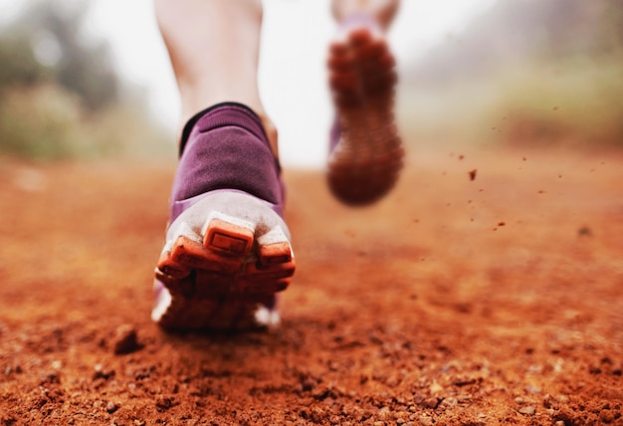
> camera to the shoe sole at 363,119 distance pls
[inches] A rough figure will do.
32 in
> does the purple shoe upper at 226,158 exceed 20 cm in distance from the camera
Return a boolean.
true
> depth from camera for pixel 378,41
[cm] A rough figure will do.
75 cm
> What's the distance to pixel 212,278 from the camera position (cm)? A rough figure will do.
50 cm
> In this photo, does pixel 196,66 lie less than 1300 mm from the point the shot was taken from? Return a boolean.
true
